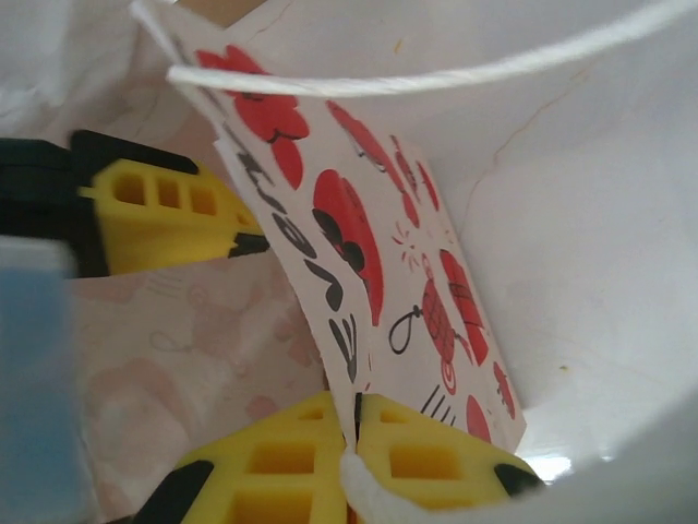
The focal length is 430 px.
[request] Camera distance of the surface at <624, 50> in inches?
[reply] 11.5 inches
[request] Camera distance of the surface at <605, 109> in inches?
[reply] 11.6 inches
[request] Depth to the surface at <556, 107>, please. In inches, please.
[reply] 12.1 inches
[request] Along the viewing direction, how far away is the surface at <482, 90> in inches?
[reply] 12.9 inches
[request] quick q: the surface at <543, 59> under 25 inches from the cam?
[reply] yes
[request] Looking at this photo, what's the depth of the surface at <507, 227> in inches?
[reply] 12.4 inches
